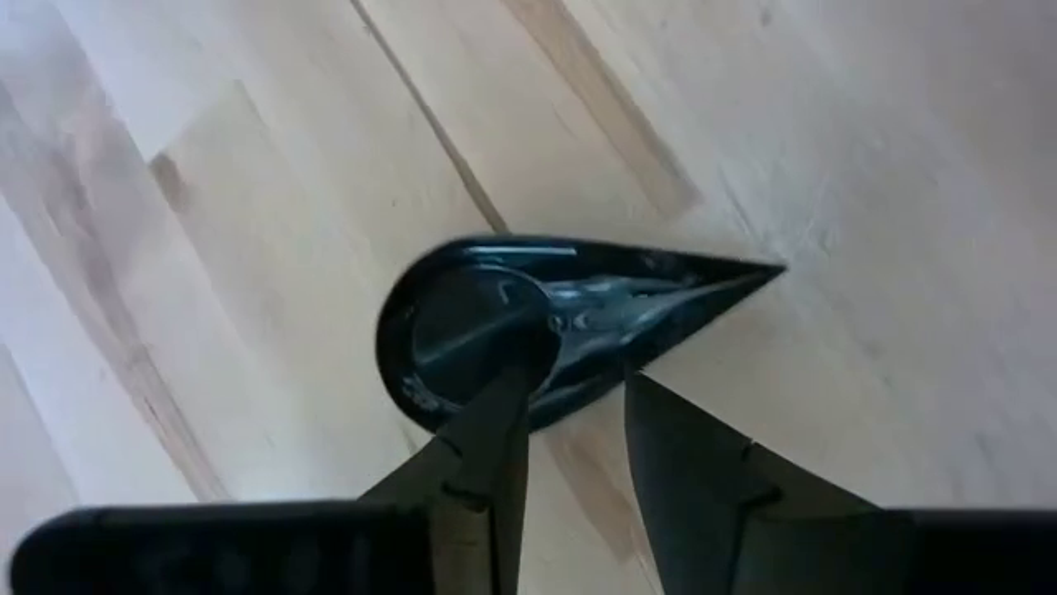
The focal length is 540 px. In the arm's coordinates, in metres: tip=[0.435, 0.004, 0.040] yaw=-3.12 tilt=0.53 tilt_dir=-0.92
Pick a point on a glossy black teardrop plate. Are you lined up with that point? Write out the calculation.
Glossy black teardrop plate: at (564, 308)
Going straight down, the gripper lands at: (597, 389)
Error right in the image ≈ -0.007 m
Error up in the image ≈ 0.019 m
Image right, in the arm's axes = (cos(yaw), sin(yaw)) = (cos(-3.12), sin(-3.12)) = (-1.000, -0.022)
Image up, in the arm's axes = (-sin(yaw), cos(yaw)) = (0.022, -1.000)
Move = error right * image right + error up * image up = -0.007 * (-1.000, -0.022) + 0.019 * (0.022, -1.000) = (0.007, -0.019) m
Target = tip + move = (0.435, 0.004) + (0.007, -0.019) = (0.442, -0.015) m
Length of the move = sqrt(0.007^2 + (-0.019)^2) = 0.02025 m
Lined up (within 0.02 m)? 0.02025 >= 0.02, so no
